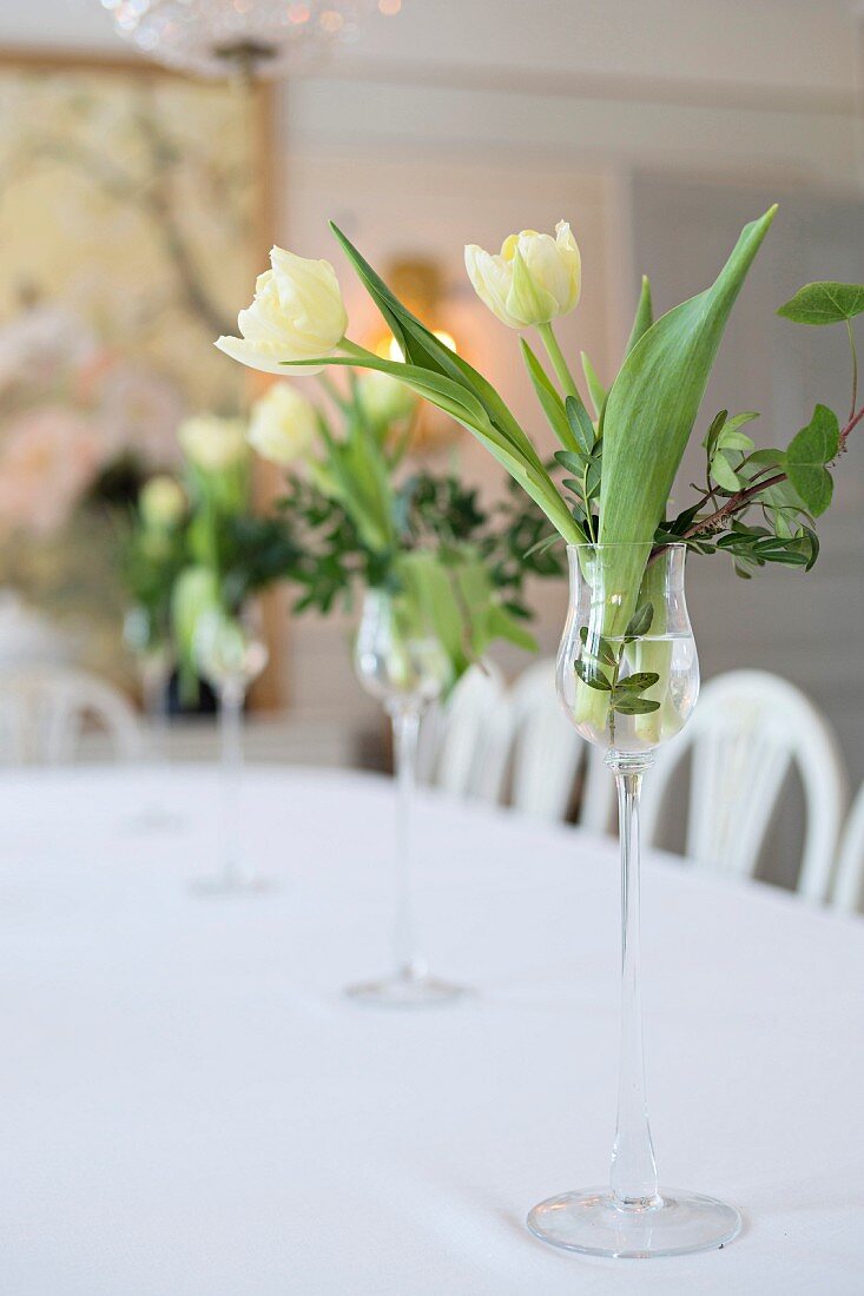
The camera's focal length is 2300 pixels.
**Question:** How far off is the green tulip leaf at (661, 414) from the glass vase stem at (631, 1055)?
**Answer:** Roughly 0.288m

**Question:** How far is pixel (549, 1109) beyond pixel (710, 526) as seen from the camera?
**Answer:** Roughly 0.206m

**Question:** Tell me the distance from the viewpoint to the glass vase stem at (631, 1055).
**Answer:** Roughly 1.035m

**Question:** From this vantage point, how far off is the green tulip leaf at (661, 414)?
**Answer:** Roughly 1.012m

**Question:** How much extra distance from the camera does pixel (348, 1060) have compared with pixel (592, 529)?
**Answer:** Roughly 0.304m

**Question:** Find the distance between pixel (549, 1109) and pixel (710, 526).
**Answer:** Roughly 0.372m

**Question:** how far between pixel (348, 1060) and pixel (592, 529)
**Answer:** Roughly 0.441m

